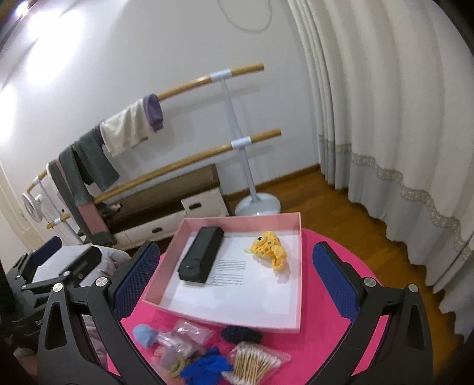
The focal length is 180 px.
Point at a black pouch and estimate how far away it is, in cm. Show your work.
Position in the image: (201, 256)
Opposite edges: (189, 248), (215, 260)
Size in pixels = sqrt((215 - 189)**2 + (260 - 248)**2) = 29 px
True size ~ 6.2 cm
Depth = focal length * true size / size in pixels = 180 * 6.2 / 29 = 38.5 cm
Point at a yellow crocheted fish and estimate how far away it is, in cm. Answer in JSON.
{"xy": [271, 247], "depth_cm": 32.9}
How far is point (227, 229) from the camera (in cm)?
43.3
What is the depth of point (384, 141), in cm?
73.0
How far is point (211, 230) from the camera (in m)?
0.411
